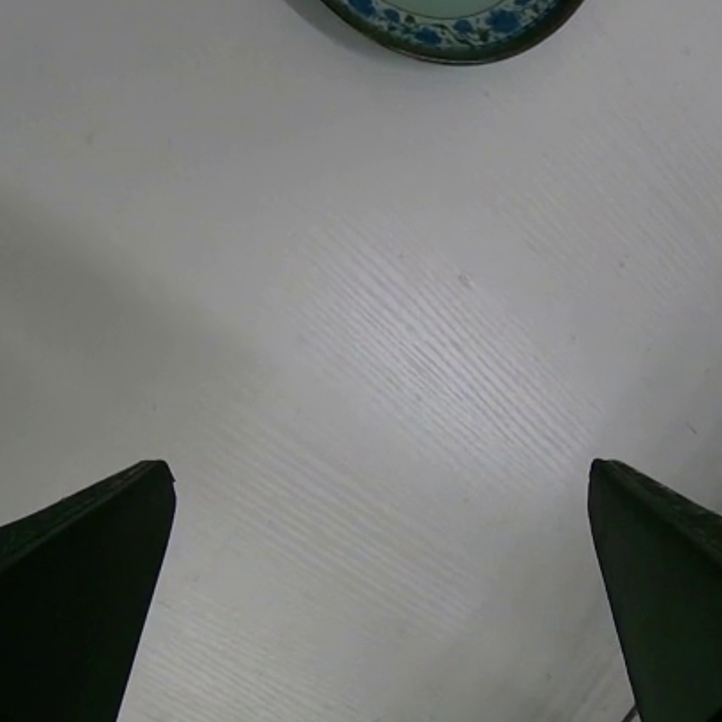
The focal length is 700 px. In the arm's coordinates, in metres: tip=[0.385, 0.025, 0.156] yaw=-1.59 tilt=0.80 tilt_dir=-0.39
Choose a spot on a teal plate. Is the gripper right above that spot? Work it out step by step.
Teal plate: at (446, 11)
Going straight down, the gripper lands at: (264, 388)
Gap right in the picture ≈ 0.074 m
Gap up in the picture ≈ 0.147 m
Picture right, in the arm's axes = (cos(yaw), sin(yaw)) = (cos(-1.59), sin(-1.59)) = (-0.019, -1.000)
Picture up, in the arm's axes = (-sin(yaw), cos(yaw)) = (1.000, -0.019)
Move = gap right × picture right + gap up × picture up = 0.074 × (-0.019, -1.000) + 0.147 × (1.000, -0.019) = (0.146, -0.077) m
Target = tip + move = (0.385, 0.025) + (0.146, -0.077) = (0.531, -0.052) m
Distance to move = √(0.146² + (-0.077)²) = 0.165 m
Lined up (within 0.02 m)? 0.165 ≥ 0.02, so no
